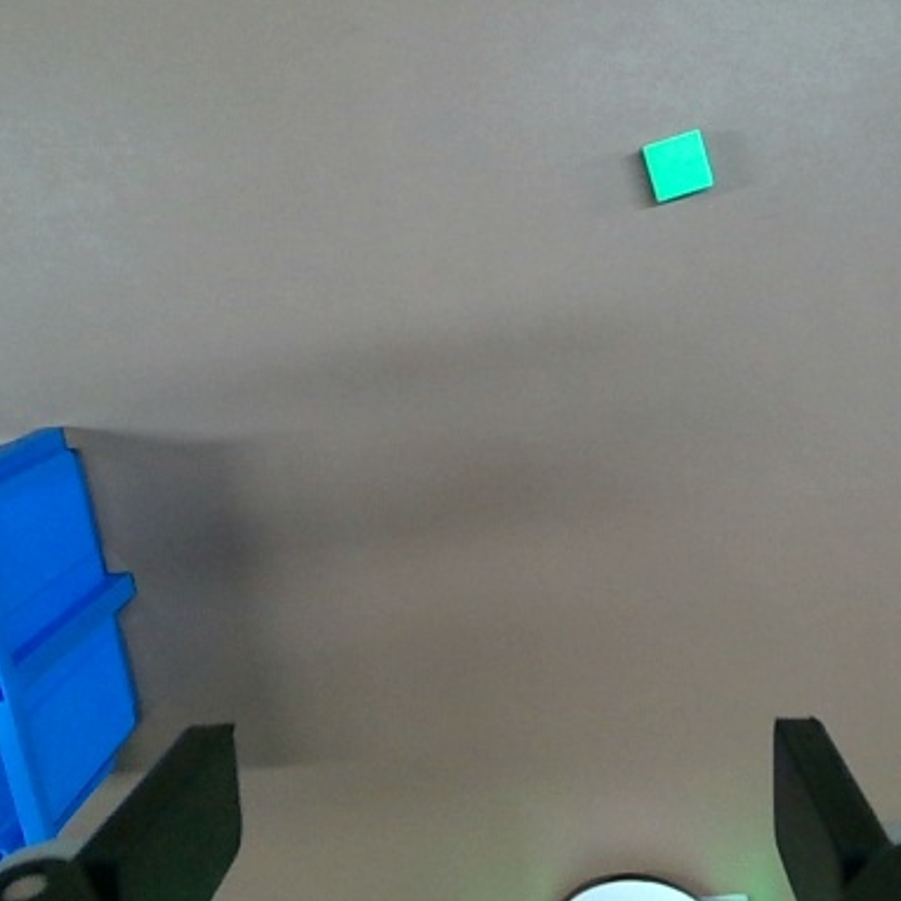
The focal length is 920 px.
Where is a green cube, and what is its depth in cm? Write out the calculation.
Location: (680, 166)
Opposite edges: (648, 175), (707, 157)
Size in pixels = √((707 − 648)² + (175 − 157)²) = 62 px
Physical size ≈ 3.7 cm
Distance = focal length × physical size ÷ size in pixels = 920 × 3.7 ÷ 62 = 54.9 cm
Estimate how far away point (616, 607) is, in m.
0.660
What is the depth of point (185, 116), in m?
0.595
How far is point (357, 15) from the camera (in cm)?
57.2
